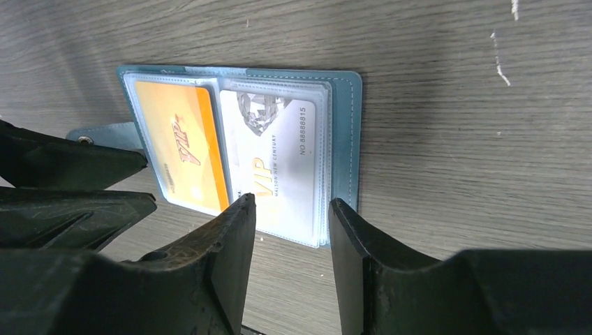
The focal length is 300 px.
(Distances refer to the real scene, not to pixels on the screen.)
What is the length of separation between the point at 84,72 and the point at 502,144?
0.869 ft

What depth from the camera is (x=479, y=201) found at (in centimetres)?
13.5

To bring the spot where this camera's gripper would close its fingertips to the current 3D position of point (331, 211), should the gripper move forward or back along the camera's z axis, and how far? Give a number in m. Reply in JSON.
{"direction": "back", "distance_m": 0.020}

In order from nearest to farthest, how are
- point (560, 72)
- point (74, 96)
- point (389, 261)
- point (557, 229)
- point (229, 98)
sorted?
point (389, 261) → point (560, 72) → point (557, 229) → point (229, 98) → point (74, 96)

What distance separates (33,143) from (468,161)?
250mm

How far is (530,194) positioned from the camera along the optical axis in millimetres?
124

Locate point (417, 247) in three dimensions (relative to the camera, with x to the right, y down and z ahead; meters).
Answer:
(0.064, 0.042, 0.162)

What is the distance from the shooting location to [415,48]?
11.7 cm

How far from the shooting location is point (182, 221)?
0.259 metres

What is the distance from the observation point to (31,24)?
22.0 cm

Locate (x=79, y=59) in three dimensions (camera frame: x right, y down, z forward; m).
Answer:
(-0.157, -0.079, 0.215)

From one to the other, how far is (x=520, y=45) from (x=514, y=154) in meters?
0.041

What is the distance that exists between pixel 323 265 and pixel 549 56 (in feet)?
0.526

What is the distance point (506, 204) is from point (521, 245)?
0.075 ft

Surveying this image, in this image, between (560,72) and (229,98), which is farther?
(229,98)

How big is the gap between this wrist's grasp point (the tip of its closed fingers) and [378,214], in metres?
0.049

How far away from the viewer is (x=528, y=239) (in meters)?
0.133

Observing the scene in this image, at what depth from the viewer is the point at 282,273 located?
23.0cm

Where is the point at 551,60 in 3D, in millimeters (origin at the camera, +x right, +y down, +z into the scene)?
(85, -37, 101)

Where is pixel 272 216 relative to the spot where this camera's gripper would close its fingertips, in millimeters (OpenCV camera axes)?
(-13, 13, 40)

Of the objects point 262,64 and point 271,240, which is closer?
point 262,64

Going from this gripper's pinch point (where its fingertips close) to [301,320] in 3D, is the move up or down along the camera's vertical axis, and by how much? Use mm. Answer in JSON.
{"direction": "down", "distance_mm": 109}

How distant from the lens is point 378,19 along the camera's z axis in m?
0.118

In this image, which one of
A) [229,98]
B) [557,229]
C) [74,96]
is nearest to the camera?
[557,229]

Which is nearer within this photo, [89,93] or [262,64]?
[262,64]

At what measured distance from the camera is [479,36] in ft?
0.349

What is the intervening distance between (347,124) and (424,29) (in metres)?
0.050
